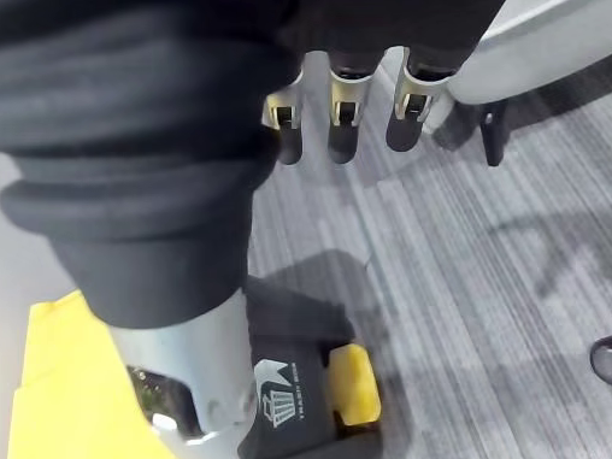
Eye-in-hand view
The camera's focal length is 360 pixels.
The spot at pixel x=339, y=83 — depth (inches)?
Maybe 5.3 in.

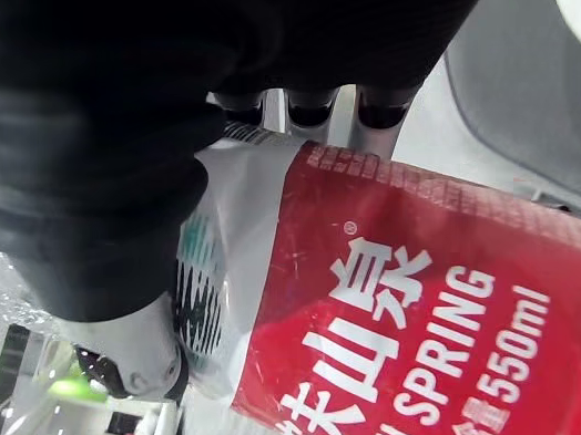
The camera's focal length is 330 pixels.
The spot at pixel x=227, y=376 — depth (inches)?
Maybe 3.1 in.

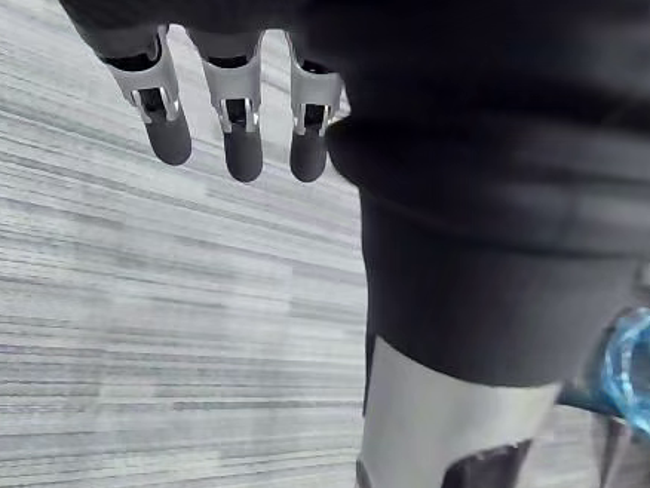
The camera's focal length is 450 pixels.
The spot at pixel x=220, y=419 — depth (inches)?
Maybe 25.9 in.

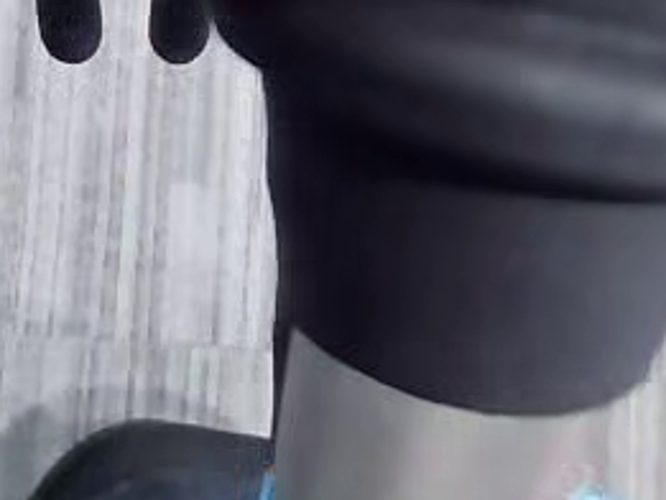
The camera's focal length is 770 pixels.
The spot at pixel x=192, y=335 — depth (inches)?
Maybe 19.9 in.

